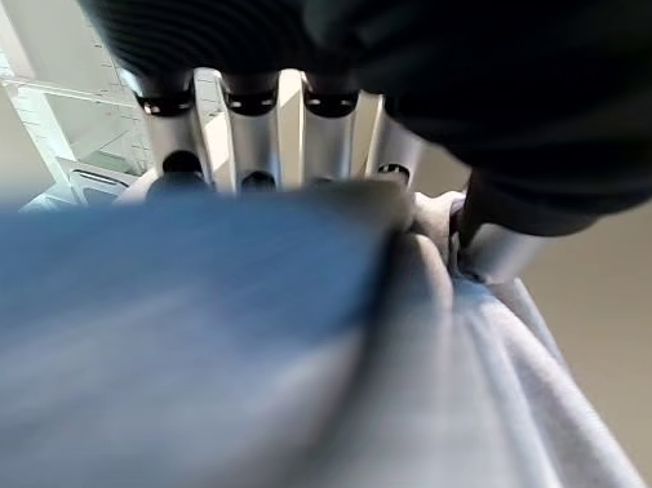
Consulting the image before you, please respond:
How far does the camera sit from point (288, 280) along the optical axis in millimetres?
96

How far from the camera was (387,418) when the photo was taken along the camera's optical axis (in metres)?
0.079

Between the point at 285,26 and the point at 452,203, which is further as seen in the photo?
the point at 452,203

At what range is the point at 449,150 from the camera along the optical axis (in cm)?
6.9

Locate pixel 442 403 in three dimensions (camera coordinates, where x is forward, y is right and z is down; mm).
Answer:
(82, 24, 33)

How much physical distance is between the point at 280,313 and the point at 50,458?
5.0 centimetres

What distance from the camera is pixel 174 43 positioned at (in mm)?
78

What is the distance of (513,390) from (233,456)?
0.058 metres

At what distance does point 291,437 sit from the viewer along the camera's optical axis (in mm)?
74

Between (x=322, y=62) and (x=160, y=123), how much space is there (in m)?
0.049

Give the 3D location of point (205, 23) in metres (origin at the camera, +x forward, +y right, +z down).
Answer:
(0.073, -0.021, -0.038)

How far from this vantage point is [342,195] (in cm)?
11.2

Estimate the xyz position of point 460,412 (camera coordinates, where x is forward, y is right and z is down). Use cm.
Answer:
(8.0, 2.7, 3.4)

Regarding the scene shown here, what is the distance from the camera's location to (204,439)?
0.072m

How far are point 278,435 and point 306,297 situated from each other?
0.105 feet

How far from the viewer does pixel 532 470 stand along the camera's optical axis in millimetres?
74

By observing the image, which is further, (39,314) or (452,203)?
(452,203)

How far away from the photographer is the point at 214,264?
9.6 cm

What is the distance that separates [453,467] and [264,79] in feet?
0.322

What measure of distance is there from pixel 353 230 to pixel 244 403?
0.163 ft
